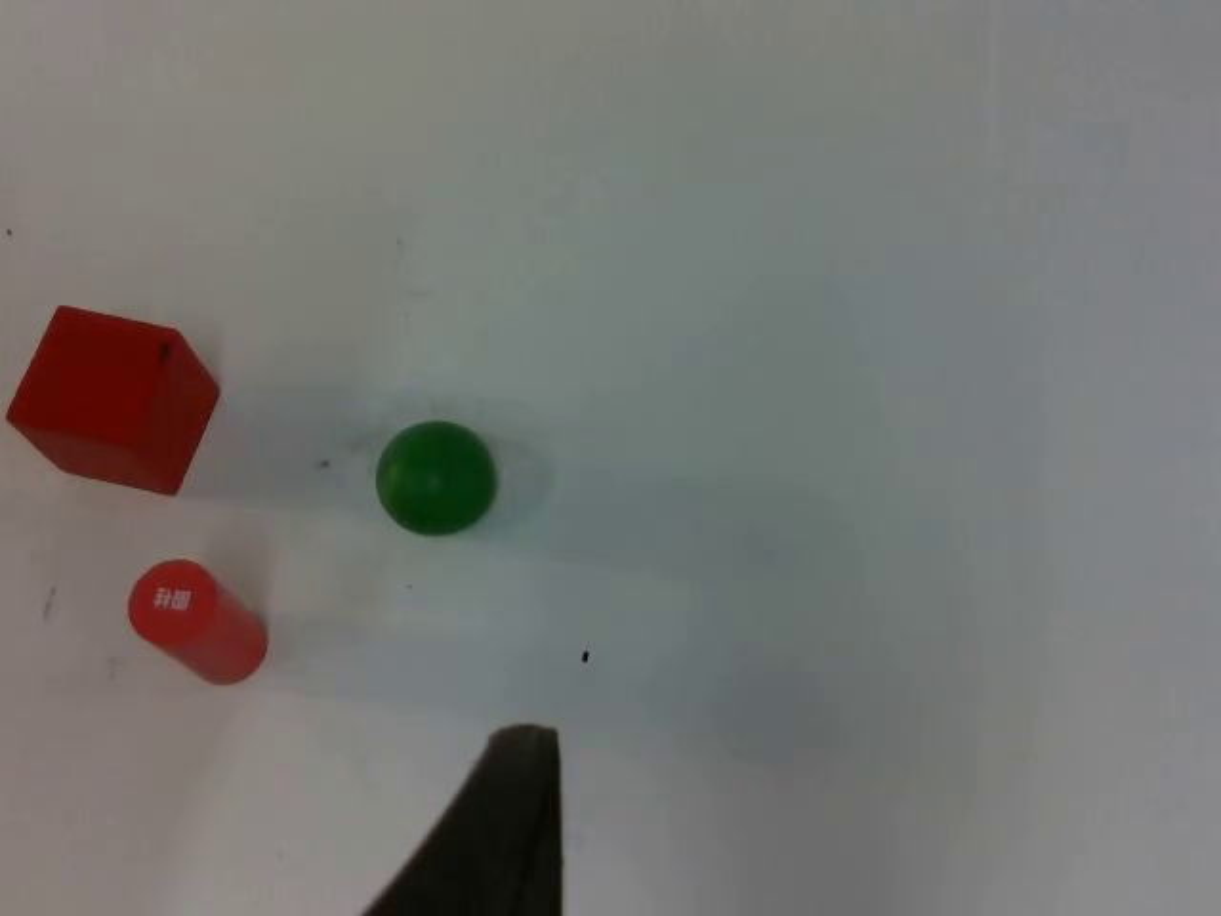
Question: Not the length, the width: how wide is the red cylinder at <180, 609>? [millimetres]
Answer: 27 millimetres

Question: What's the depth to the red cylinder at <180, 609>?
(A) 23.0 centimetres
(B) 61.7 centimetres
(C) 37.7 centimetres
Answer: C

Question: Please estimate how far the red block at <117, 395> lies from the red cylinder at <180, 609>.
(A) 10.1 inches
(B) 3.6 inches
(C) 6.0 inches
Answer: B

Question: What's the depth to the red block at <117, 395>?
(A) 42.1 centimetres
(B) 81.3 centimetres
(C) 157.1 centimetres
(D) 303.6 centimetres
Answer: A

